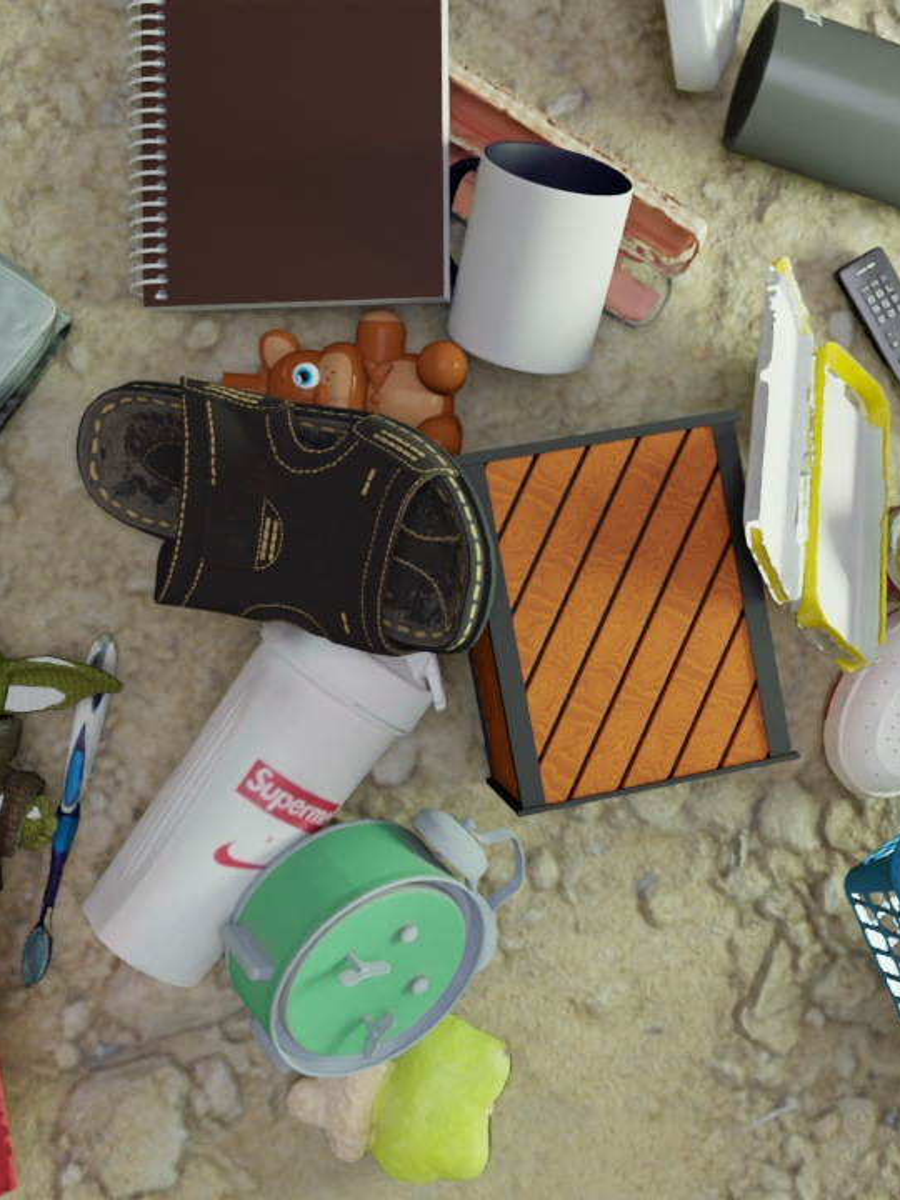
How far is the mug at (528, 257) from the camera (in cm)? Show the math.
Edges: (560, 148), (509, 370)
Real size across the view ≈ 12.0 cm
Apparent size = √((560 - 509)² + (370 - 148)²) = 228 px
Focal length ≈ 1530 px
Depth = focal length · real size / apparent size = 1530 · 12.0 / 228 = 80.5 cm
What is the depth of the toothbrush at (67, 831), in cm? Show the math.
Edges: (107, 635), (29, 985)
Real size across the view ≈ 18.9 cm
Apparent size = √((107 - 29)² + (985 - 635)²) = 359 px
Depth = focal length · real size / apparent size = 1530 · 18.9 / 359 = 80.5 cm
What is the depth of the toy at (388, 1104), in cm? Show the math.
Edges: (287, 1097), (500, 1097)
Real size across the view ≈ 11.4 cm
Apparent size = 500 - 287 = 213 px
Depth = focal length · real size / apparent size = 1530 · 11.4 / 213 = 81.9 cm
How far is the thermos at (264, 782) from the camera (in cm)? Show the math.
Edges: (425, 653), (143, 974)
Real size across the view ≈ 22.1 cm
Apparent size = √((425 - 143)² + (974 - 653)²) = 427 px
Depth = focal length · real size / apparent size = 1530 · 22.1 / 427 = 79.2 cm
